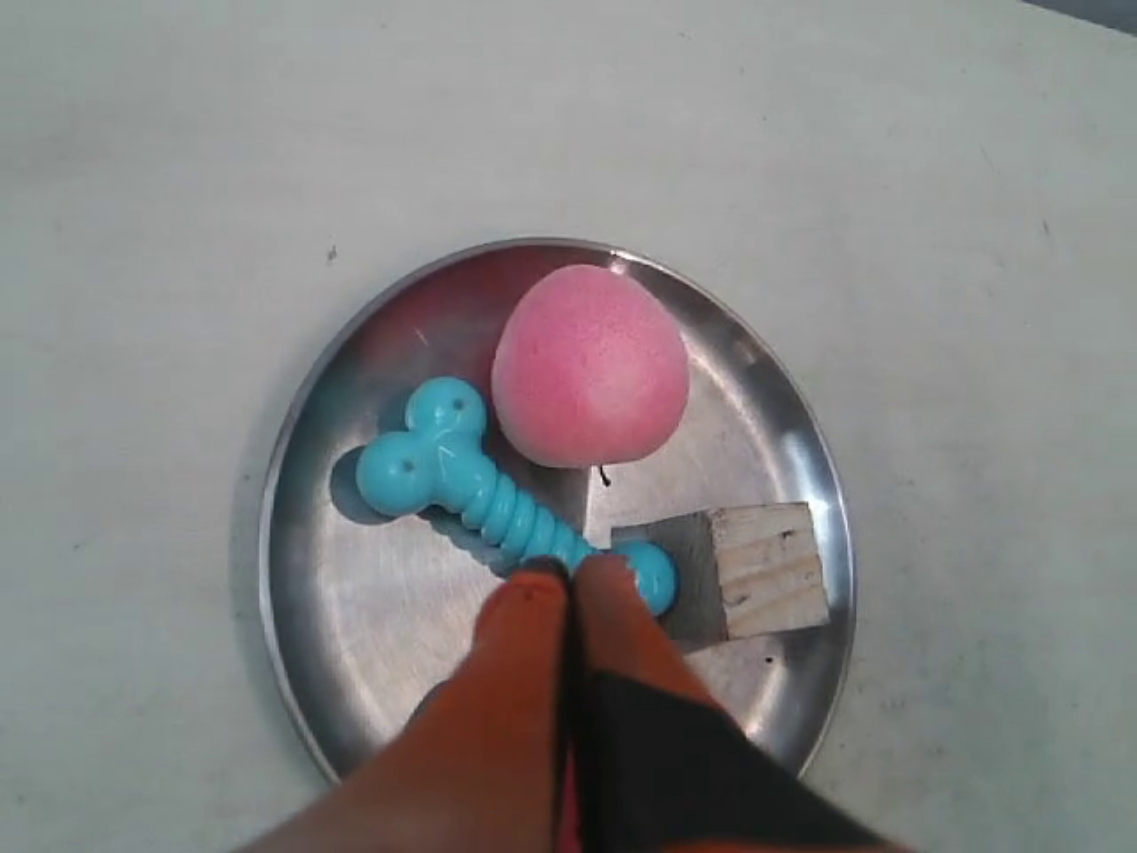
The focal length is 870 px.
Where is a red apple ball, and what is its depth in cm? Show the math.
Pixel: (590, 382)
Edge pixels: (590, 267), (590, 464)
Size in the image = 464 - 267 = 197 px
Actual size ~ 7.2 cm
Distance from the camera = focal length * actual size / size in the image = 870 * 7.2 / 197 = 31.8 cm
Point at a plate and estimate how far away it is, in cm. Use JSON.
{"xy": [368, 596], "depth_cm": 31.2}
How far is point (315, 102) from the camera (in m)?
0.365
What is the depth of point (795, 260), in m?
0.459
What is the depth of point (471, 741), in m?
0.073
